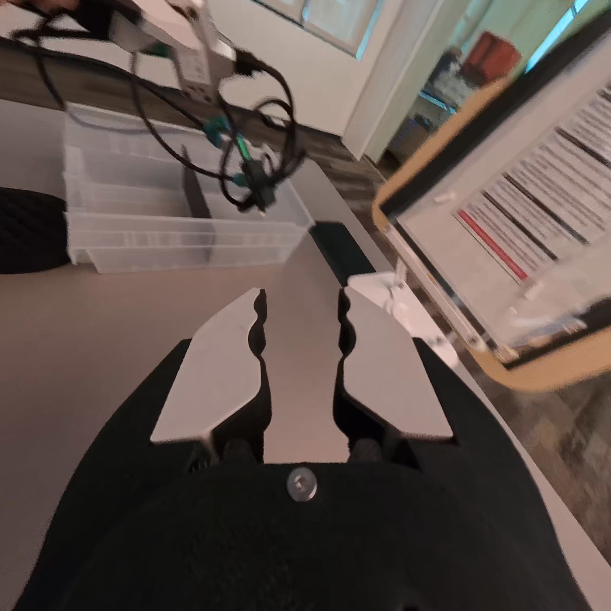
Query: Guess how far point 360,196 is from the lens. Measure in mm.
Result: 2540
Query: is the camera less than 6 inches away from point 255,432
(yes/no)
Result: yes
